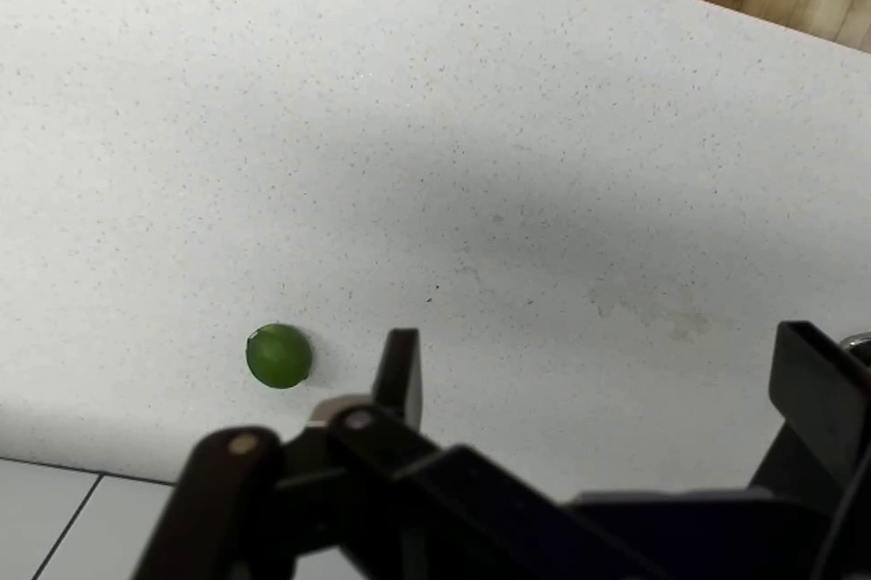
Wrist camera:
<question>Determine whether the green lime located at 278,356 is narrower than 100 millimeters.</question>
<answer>yes</answer>
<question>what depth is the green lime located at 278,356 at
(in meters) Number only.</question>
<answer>0.626</answer>
